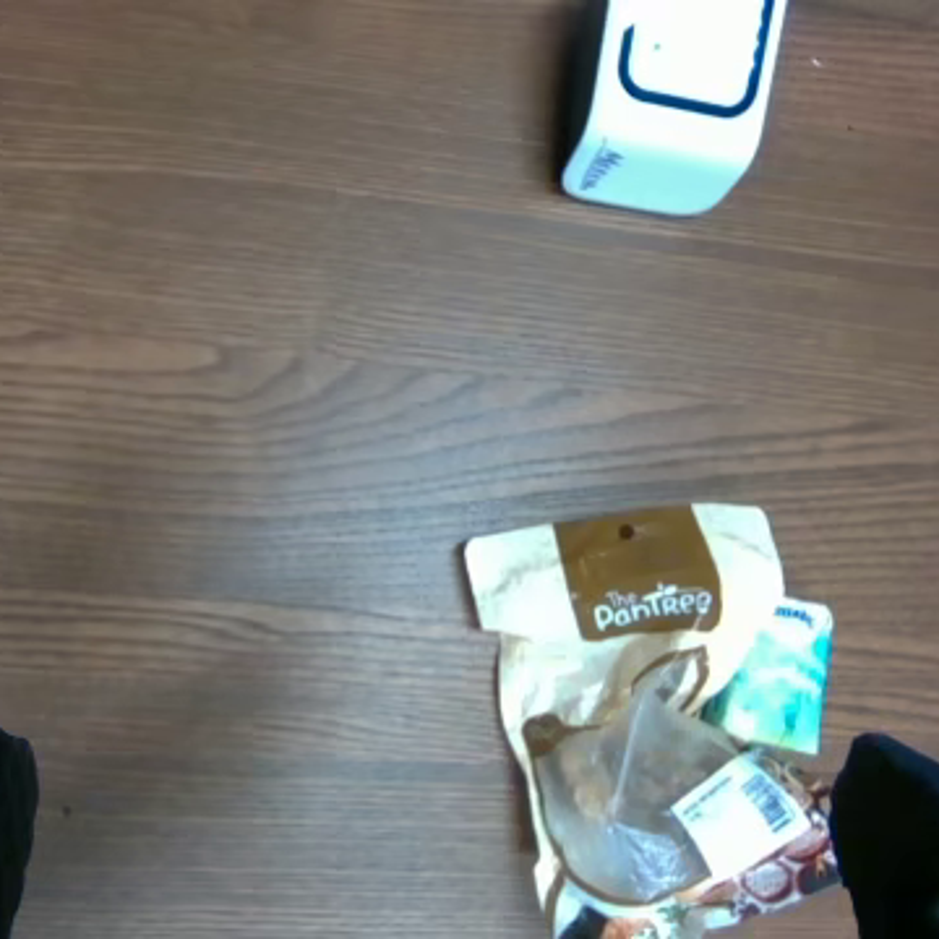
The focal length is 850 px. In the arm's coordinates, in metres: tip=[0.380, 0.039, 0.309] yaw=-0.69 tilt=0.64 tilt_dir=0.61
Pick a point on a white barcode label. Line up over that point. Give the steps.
White barcode label: at (742, 817)
Spot straight below the gripper: (288, 648)
Error right in the picture ≈ 0.194 m
Error up in the picture ≈ -0.070 m
Picture right, in the arm's axes = (cos(yaw), sin(yaw)) = (cos(-0.69), sin(-0.69)) = (0.771, -0.637)
Picture up, in the arm's axes = (-sin(yaw), cos(yaw)) = (0.637, 0.771)
Move = error right · picture right + error up · picture up = 0.194 · (0.771, -0.637) + (-0.070) · (0.637, 0.771) = (0.105, -0.178) m
Target = tip + move = (0.380, 0.039) + (0.105, -0.178) = (0.485, -0.139) m
Length of the move = √(0.105² + (-0.178)²) = 0.207 m
Lined up before the move (within 0.02 m)? 0.207 ≥ 0.02, so no
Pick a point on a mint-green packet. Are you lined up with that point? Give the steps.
Mint-green packet: at (765, 708)
Spot straight below the gripper: (288, 648)
Error right in the picture ≈ 0.230 m
Error up in the picture ≈ -0.028 m
Picture right, in the arm's axes = (cos(yaw), sin(yaw)) = (cos(-0.69), sin(-0.69)) = (0.771, -0.637)
Picture up, in the arm's axes = (-sin(yaw), cos(yaw)) = (0.637, 0.771)
Move = error right · picture right + error up · picture up = 0.230 · (0.771, -0.637) + (-0.028) · (0.637, 0.771) = (0.159, -0.168) m
Target = tip + move = (0.380, 0.039) + (0.159, -0.168) = (0.539, -0.129) m
Length of the move = √(0.159² + (-0.168)²) = 0.231 m
Lined up (within 0.02 m)? 0.231 ≥ 0.02, so no
